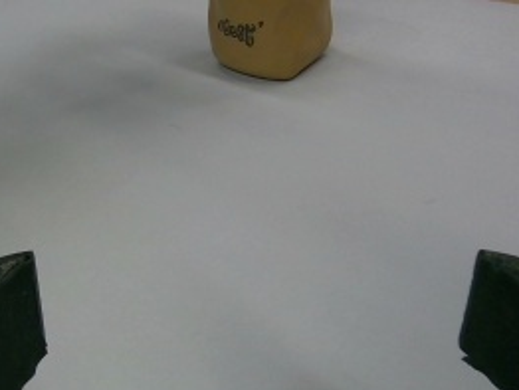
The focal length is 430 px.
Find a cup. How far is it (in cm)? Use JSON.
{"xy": [270, 36], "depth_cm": 26.6}
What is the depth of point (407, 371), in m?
0.14
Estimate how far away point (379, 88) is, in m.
0.26
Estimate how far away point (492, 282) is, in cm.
8.1
